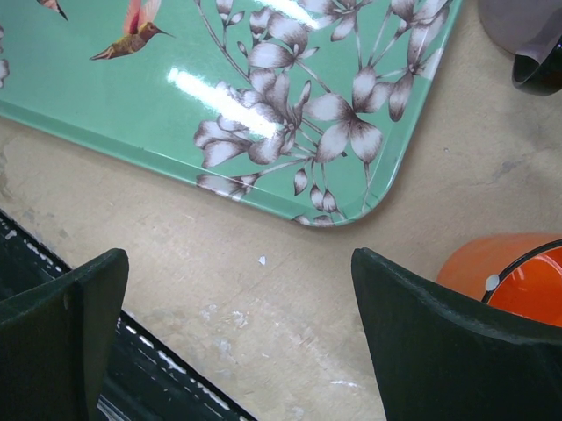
**Question:** Tell me whether the tray @ (260, 101) has to head closer to the camera or farther from the camera to reach the mug @ (547, 53).
**Answer:** closer

**Question:** Straight-line check: does the orange cup @ (535, 274) lie more than 30 cm from the fingertips? (Y/N)
**Answer:** N

**Question:** in the photo, does the orange cup @ (535, 274) have to go down or up to get to the mug @ (547, 53)?
**Answer:** up

**Question:** In the camera image, which side of the hand is the mug @ (547, 53) on: right or left?
**Answer:** right

**Question:** Moving the orange cup @ (535, 274) horizontally to reach the tray @ (260, 101): right or left?
**Answer:** left

**Question:** Which is it in the photo: is the orange cup @ (535, 274) up or down from the tray @ (260, 101)?
**Answer:** down

